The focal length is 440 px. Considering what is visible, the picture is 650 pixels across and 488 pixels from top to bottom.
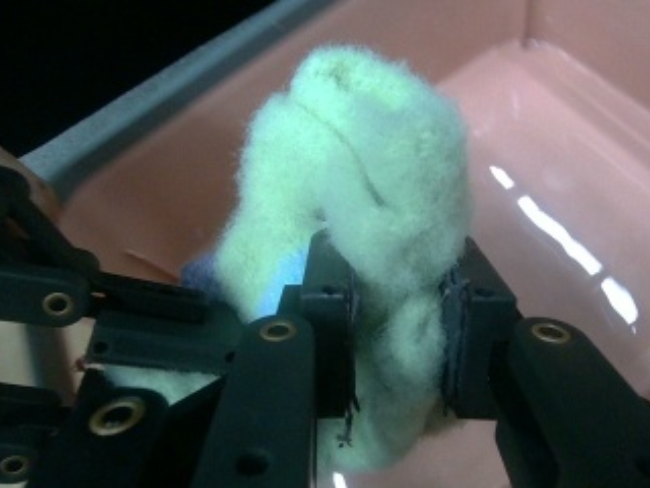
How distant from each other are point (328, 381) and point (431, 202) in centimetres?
3.6

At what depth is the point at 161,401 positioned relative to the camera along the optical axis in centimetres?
5.8

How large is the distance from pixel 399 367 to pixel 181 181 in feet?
0.531

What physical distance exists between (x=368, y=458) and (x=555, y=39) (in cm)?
22.9

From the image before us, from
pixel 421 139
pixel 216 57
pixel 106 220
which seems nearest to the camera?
pixel 421 139

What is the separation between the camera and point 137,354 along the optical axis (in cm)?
8.1

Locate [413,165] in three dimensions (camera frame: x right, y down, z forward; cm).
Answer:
(1.5, -1.4, 7.6)

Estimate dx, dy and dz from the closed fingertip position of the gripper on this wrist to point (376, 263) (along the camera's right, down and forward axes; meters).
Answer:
(-0.004, -0.003, -0.031)

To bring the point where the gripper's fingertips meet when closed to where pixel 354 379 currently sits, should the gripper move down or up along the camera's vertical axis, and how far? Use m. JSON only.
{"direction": "down", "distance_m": 0.017}

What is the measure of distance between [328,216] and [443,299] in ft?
0.089

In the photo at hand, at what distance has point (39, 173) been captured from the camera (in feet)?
0.616

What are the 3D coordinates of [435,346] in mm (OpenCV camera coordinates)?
(21, 19, 81)

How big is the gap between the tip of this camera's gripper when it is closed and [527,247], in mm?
110

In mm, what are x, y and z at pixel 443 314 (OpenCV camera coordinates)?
(23, 13, 83)

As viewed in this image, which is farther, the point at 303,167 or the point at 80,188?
the point at 80,188

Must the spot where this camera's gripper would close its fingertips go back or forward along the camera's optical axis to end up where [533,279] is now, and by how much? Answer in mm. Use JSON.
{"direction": "forward", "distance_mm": 74}

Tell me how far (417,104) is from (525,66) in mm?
187

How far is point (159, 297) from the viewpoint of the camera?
0.288 feet

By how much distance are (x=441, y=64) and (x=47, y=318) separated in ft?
0.696

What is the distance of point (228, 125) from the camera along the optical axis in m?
0.201

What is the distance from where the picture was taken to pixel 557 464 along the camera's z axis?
49 mm

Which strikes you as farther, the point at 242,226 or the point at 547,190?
the point at 547,190

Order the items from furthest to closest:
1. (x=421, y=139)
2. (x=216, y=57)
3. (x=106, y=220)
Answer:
1. (x=106, y=220)
2. (x=216, y=57)
3. (x=421, y=139)

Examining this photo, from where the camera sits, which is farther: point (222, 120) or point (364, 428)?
point (222, 120)

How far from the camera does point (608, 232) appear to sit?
0.183m

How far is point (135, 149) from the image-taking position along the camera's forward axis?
19.0 centimetres

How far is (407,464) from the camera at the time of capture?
17.4cm
